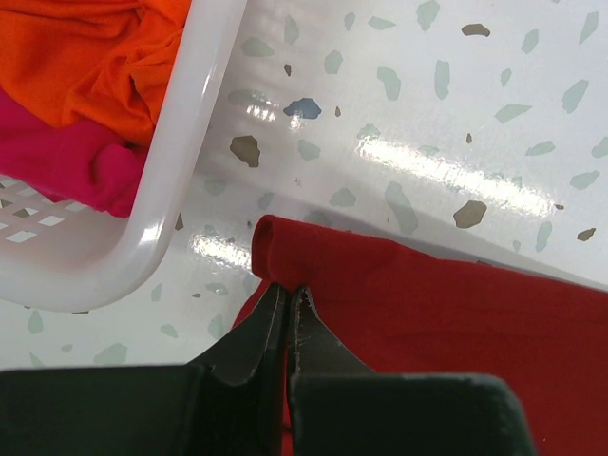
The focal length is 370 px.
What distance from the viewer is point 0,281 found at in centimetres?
11.5

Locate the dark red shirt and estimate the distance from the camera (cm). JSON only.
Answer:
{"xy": [408, 313], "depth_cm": 20.9}

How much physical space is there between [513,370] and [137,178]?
231 millimetres

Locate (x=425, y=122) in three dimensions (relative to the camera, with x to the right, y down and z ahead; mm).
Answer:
(62, -59, 198)

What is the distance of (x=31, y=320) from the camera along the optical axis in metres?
0.237

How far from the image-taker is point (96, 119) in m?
0.152

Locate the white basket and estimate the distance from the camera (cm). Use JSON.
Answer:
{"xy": [190, 142], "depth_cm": 10.3}

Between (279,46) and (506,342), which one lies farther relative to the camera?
(506,342)

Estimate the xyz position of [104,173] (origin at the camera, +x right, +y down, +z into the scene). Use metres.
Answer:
(-0.075, -0.021, 0.133)

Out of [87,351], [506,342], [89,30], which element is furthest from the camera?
[87,351]

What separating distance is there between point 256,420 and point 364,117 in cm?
17.4

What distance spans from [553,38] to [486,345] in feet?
0.557

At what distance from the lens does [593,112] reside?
19.3 centimetres

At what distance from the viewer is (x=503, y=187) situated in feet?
0.668

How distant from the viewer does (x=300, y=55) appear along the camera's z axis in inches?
7.64

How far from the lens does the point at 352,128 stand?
0.201 metres

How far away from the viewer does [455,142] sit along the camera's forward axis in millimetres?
200

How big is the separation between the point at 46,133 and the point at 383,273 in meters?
0.164

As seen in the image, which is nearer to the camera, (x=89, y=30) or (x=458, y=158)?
(x=89, y=30)
